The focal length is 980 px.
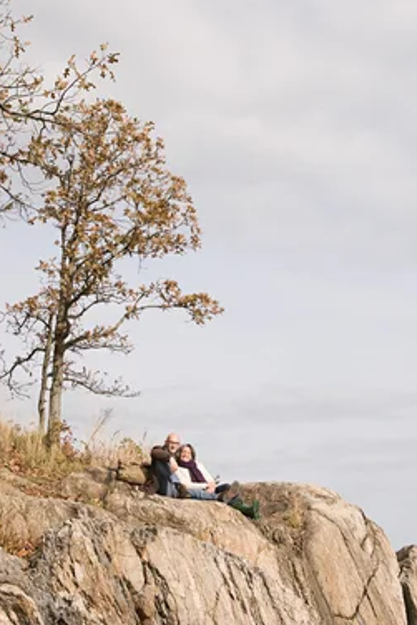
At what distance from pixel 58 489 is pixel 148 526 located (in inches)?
126

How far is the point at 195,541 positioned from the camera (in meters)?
16.8

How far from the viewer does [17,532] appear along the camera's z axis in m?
15.4

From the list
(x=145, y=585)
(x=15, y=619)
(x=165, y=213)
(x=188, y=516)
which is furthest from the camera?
(x=165, y=213)

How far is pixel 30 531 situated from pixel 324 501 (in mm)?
8552

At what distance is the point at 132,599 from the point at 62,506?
234cm

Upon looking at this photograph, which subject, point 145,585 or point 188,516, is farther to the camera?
point 188,516

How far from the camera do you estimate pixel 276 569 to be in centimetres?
1925

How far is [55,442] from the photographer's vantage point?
22322 mm

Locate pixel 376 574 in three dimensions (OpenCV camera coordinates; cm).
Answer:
(360, 559, 2108)

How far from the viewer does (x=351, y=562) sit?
20.7 meters

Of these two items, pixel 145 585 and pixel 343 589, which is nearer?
pixel 145 585

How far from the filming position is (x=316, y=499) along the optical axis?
22111mm

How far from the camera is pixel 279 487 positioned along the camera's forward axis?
22.5m

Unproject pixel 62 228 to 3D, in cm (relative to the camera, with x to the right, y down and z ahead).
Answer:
(-363, -209, 2440)

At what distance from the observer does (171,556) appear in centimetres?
1602

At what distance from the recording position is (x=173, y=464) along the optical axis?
20.4 m

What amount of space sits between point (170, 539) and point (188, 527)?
2.26 metres

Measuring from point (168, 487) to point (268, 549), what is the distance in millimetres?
2366

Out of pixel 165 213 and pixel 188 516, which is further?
pixel 165 213

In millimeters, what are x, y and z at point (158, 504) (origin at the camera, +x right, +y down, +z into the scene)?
(-941, 3649, 18915)

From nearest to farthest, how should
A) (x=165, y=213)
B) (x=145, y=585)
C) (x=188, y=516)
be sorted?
(x=145, y=585)
(x=188, y=516)
(x=165, y=213)

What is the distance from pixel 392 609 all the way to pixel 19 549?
9244mm
